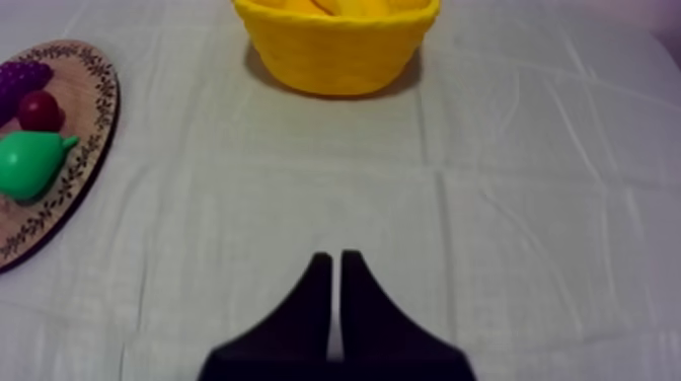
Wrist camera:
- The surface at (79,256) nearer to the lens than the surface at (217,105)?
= Yes
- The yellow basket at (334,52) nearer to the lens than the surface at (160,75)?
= Yes
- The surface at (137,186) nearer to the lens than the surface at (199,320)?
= No
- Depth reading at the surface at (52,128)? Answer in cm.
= 30.9
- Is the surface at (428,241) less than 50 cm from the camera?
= Yes
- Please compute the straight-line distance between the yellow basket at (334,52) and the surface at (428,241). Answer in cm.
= 17.0
